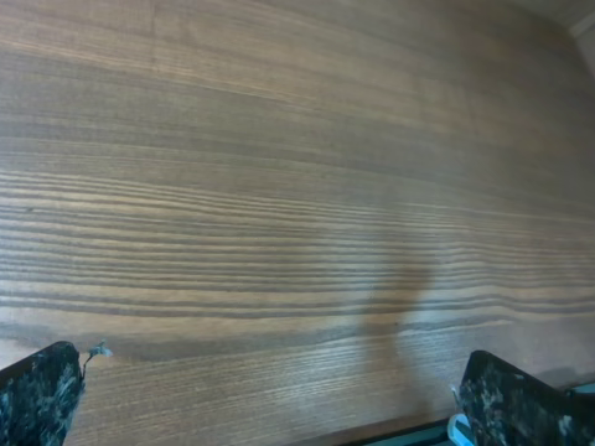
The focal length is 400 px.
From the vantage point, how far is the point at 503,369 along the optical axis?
8.3cm

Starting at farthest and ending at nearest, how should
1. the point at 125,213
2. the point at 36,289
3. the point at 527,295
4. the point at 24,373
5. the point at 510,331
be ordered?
the point at 527,295
the point at 510,331
the point at 125,213
the point at 36,289
the point at 24,373

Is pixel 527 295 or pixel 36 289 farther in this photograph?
pixel 527 295

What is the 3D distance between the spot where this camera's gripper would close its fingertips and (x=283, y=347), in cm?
26.4

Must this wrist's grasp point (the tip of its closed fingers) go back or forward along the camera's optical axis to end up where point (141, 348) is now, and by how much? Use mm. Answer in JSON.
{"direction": "forward", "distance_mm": 200}

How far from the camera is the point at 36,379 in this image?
7.5 centimetres

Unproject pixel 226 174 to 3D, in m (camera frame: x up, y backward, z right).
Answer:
(0.047, -0.386, -0.070)

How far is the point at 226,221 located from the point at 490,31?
689mm

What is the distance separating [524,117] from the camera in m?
0.70

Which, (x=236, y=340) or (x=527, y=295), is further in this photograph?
(x=527, y=295)

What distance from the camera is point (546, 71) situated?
0.81m

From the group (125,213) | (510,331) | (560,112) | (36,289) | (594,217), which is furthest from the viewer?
(560,112)

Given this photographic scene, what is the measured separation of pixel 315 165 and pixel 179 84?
165 millimetres

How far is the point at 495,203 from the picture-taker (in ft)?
1.86

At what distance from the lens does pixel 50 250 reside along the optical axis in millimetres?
291

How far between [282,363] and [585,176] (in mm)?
669

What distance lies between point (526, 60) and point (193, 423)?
85.5cm

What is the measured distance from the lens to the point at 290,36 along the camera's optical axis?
0.51 m

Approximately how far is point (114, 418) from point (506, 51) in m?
0.85

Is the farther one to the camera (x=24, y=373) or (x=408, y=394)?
(x=408, y=394)

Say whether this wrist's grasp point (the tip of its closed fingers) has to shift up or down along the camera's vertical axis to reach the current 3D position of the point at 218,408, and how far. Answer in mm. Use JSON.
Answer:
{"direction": "down", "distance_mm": 109}

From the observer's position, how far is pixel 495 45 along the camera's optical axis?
0.76 metres

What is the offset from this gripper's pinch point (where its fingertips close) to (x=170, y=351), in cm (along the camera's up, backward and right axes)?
(-6.5, -20.9, -9.3)

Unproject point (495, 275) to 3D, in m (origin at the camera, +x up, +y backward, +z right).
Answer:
(-0.066, -0.511, 0.245)

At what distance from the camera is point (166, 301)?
1.037ft

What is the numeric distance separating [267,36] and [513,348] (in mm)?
473

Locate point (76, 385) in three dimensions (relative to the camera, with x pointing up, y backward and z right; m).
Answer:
(-0.038, -0.091, -0.052)
